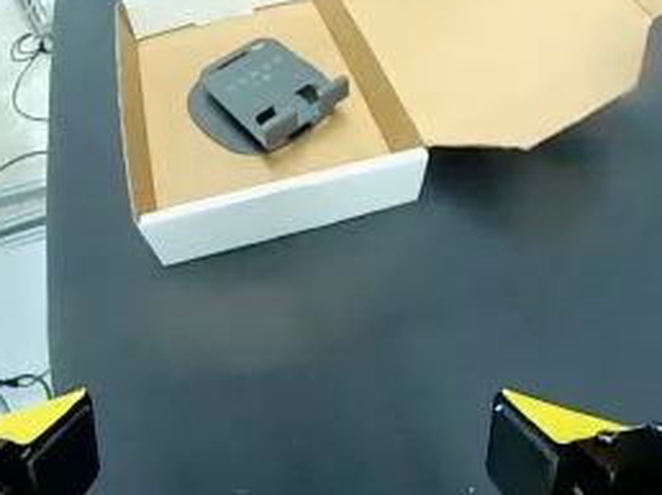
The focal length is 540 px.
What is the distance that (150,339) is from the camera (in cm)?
24.7

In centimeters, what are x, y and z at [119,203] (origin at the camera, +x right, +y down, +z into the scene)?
(-11.8, -2.4, 28.5)

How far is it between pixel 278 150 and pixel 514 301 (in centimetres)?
15.0

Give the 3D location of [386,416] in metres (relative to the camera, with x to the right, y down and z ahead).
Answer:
(0.025, 0.074, 0.229)

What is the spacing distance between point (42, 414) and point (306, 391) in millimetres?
154

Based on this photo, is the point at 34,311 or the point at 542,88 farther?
the point at 34,311

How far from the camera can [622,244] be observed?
267mm

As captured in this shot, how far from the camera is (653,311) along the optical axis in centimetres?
24.7

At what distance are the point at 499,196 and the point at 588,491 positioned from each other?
0.228 m

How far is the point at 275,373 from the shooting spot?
23.9 cm

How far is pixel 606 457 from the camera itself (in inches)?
2.84

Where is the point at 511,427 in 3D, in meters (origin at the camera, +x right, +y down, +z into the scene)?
(0.037, 0.036, 0.101)

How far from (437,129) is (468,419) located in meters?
0.138

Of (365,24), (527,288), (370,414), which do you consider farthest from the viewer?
(365,24)

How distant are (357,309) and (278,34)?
0.202 metres

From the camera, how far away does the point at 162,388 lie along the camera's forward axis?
0.235 m

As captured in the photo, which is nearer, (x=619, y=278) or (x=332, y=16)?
(x=619, y=278)

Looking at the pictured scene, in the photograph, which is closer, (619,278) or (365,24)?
(619,278)

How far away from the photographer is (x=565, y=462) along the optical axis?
0.079m

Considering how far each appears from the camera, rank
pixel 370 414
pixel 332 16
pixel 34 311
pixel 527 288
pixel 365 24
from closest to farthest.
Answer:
pixel 370 414 → pixel 527 288 → pixel 365 24 → pixel 332 16 → pixel 34 311

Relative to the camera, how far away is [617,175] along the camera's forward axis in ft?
0.950

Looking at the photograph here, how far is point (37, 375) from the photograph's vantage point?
0.909m

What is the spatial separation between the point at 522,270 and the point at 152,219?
0.595 ft
